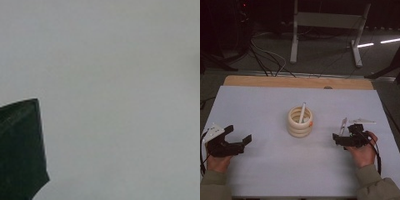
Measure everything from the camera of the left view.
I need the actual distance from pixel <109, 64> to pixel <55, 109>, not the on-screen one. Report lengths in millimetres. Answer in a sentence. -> I'd say 72 mm.
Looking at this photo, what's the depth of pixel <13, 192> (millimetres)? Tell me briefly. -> Roughly 78 mm.
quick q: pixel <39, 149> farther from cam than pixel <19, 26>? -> no
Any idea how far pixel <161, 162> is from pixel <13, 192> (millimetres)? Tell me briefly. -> Roughly 139 mm in a straight line.
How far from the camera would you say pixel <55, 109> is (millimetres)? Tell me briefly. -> 233 mm from the camera.
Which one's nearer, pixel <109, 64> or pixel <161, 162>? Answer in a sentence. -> That would be pixel <161, 162>.
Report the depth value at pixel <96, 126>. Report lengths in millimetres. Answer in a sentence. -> The depth is 223 mm.
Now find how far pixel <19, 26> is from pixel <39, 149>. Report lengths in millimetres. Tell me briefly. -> Looks like 247 mm.
